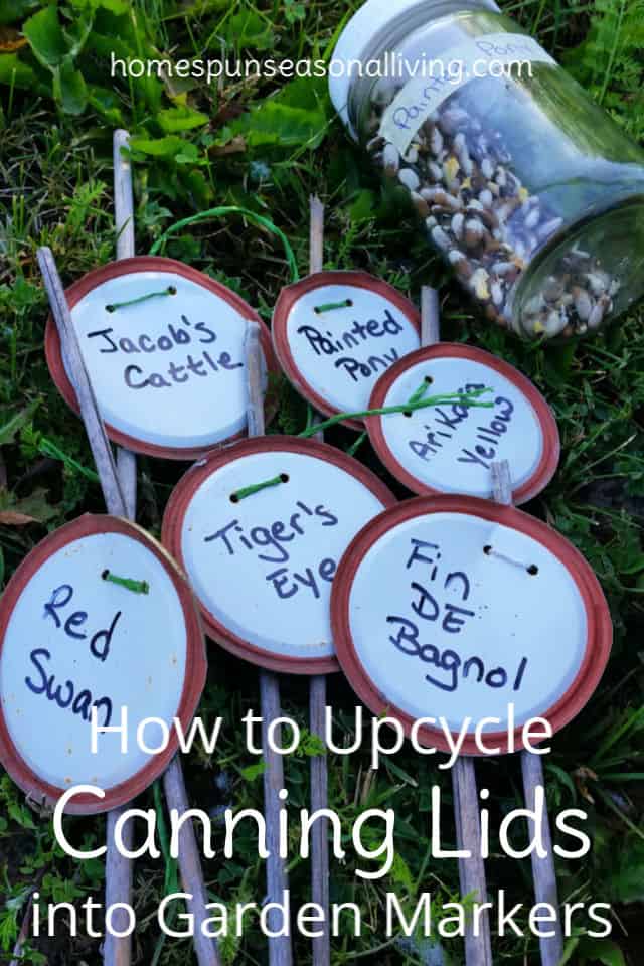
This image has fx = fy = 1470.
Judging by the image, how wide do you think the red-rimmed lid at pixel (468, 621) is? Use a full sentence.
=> The red-rimmed lid at pixel (468, 621) is approximately 8.9 centimeters in width.
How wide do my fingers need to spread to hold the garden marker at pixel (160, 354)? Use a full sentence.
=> The garden marker at pixel (160, 354) is approximately 7.5 centimeters in width.
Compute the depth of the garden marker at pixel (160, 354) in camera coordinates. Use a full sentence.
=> The depth at the garden marker at pixel (160, 354) is 51.3 centimeters.
